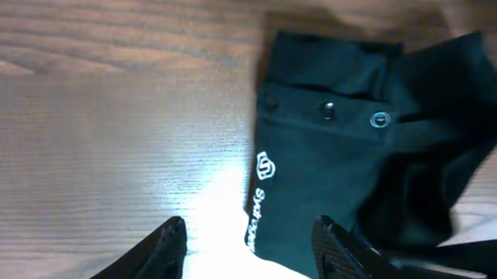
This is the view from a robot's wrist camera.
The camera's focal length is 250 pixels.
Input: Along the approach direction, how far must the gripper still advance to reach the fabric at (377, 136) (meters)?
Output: Around 0.10 m.
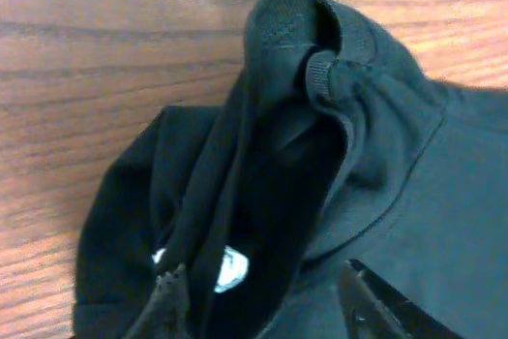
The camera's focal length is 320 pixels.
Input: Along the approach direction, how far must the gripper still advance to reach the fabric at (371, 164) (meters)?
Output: Around 0.06 m.
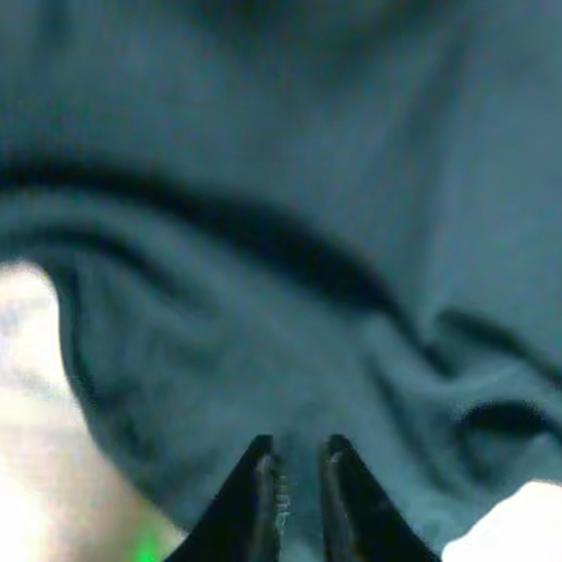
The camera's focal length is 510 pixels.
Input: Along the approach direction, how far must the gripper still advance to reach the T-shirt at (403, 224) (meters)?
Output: Around 0.13 m.
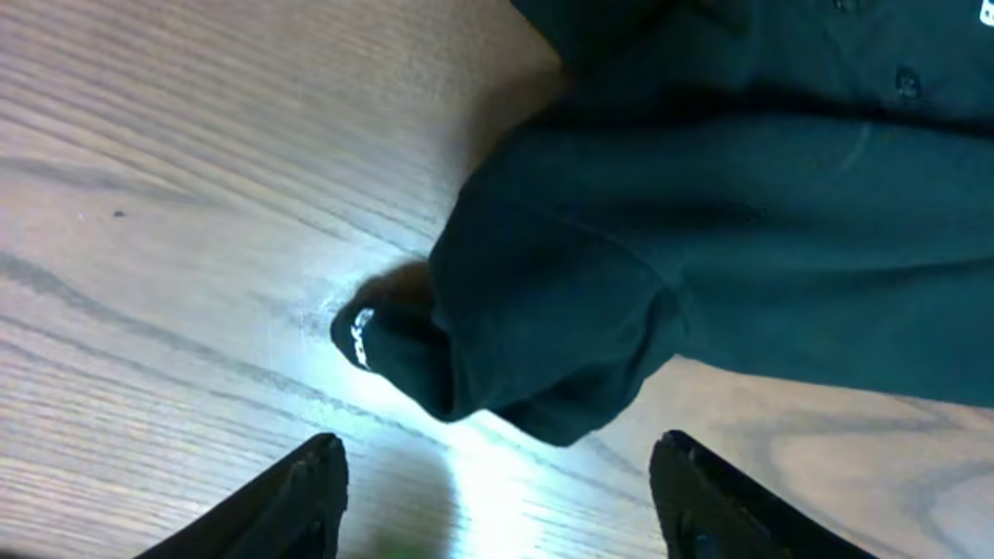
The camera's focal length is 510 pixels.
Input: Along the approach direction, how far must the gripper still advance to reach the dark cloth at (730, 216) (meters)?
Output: Around 0.12 m.
